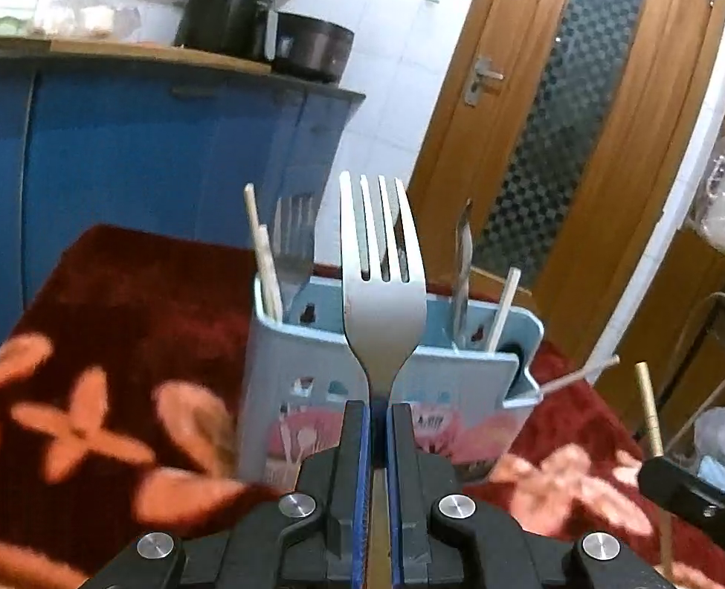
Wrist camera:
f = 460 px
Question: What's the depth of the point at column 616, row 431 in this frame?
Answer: 41.7cm

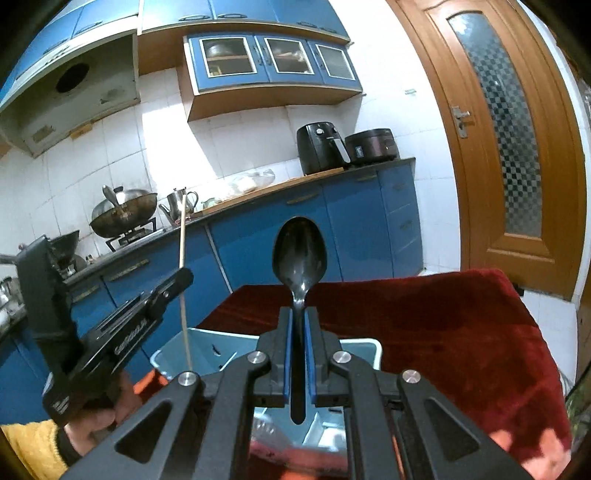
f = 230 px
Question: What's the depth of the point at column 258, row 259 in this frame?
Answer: 77.3cm

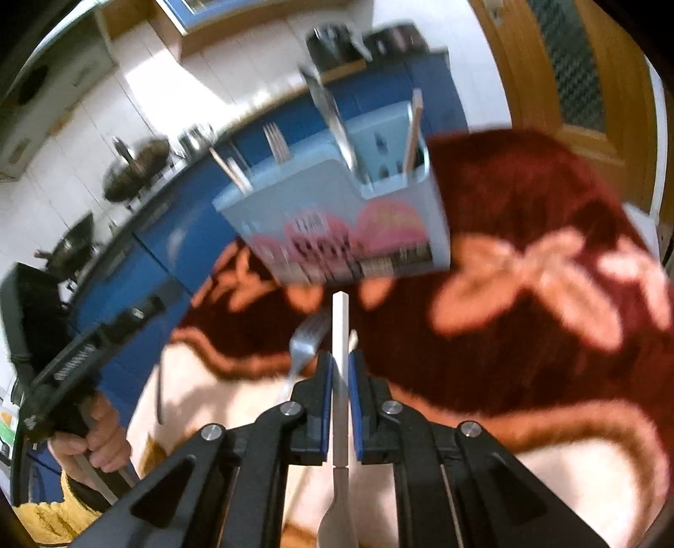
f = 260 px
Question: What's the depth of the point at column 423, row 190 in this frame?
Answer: 15.7cm

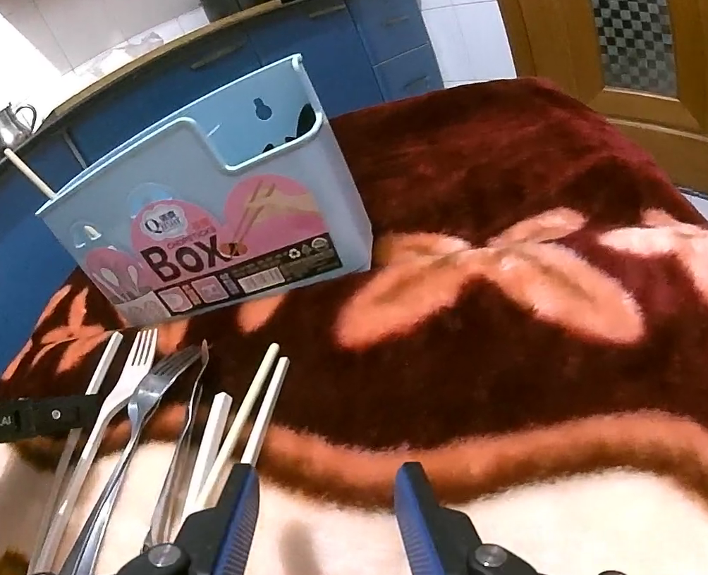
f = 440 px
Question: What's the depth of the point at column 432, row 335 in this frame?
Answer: 18.1cm

